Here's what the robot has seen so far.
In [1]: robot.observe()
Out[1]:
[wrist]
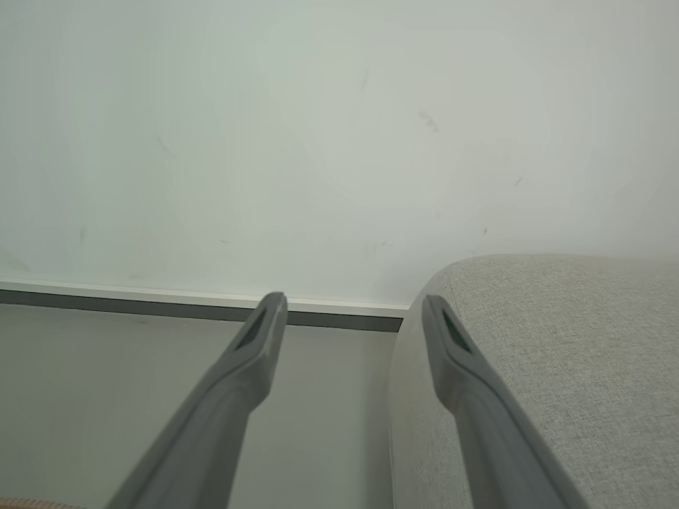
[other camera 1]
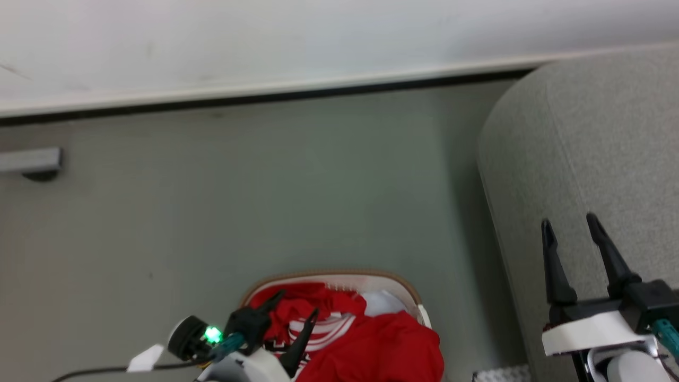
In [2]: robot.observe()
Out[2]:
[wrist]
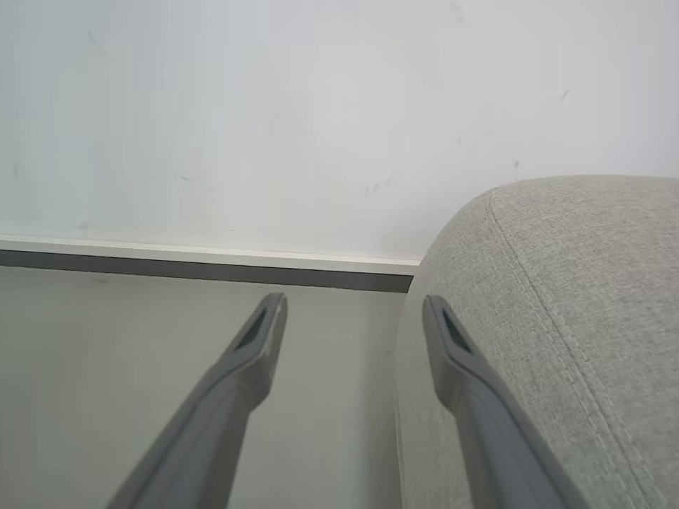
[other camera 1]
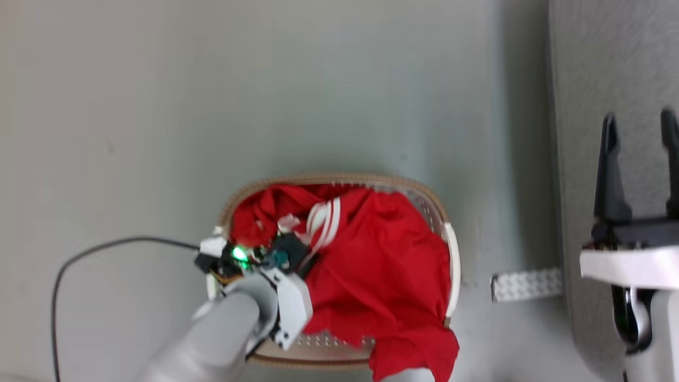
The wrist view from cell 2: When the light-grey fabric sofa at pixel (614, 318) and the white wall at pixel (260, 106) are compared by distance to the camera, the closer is the light-grey fabric sofa.
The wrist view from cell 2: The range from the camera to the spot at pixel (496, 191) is 26cm.
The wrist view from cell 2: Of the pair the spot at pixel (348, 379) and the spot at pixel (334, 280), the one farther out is the spot at pixel (334, 280).
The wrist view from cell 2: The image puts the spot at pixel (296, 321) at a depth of 57cm.
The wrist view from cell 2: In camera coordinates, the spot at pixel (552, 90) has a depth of 43cm.
